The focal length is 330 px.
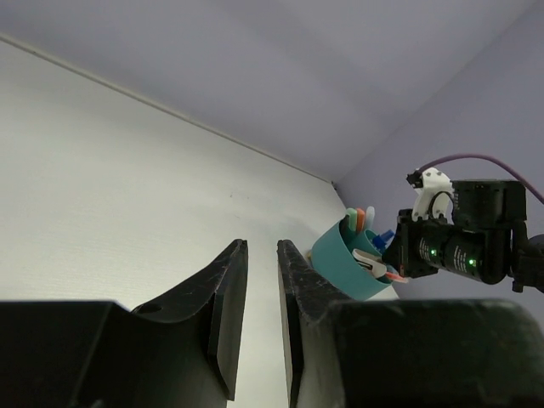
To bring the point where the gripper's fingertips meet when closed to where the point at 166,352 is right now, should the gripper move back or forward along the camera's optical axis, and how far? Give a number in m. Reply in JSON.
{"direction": "back", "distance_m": 0.099}

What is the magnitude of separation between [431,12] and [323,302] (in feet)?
2.814

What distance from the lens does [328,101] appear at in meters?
0.820

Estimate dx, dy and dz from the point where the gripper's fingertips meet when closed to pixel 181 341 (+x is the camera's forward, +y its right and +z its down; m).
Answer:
(-0.100, -0.008, 0.004)

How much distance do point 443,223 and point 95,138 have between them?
0.505m

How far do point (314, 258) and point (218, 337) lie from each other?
552mm

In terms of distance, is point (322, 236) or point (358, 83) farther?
point (358, 83)

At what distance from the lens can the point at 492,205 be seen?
0.376 metres

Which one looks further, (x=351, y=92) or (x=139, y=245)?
(x=351, y=92)

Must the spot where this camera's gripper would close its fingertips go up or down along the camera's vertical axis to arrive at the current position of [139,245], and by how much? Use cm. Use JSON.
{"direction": "down", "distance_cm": 2.8}

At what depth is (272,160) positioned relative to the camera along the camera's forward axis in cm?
84.3

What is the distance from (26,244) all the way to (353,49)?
0.701m

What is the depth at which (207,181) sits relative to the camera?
1.943 ft

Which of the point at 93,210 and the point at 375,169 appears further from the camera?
the point at 375,169

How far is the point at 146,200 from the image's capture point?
462mm

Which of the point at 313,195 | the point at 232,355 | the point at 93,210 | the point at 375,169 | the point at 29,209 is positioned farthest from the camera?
the point at 375,169

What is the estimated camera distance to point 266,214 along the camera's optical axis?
2.142 feet

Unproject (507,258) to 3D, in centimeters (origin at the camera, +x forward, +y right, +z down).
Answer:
(37.8, 26.7, 5.7)

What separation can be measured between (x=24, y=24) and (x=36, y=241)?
1.276 ft

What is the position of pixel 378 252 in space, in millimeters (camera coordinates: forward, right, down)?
(581, 182, 77)

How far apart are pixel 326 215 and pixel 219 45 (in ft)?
1.510

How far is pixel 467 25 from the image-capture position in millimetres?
782

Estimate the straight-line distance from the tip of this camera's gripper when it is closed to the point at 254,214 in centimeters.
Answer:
47.6

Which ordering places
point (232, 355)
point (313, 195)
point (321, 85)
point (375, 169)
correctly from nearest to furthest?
point (232, 355) < point (321, 85) < point (313, 195) < point (375, 169)

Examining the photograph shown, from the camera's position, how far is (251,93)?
2.388 ft

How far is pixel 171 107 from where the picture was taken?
68.1 centimetres

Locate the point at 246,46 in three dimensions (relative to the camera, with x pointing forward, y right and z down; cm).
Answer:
(64.5, -5.4, -31.7)
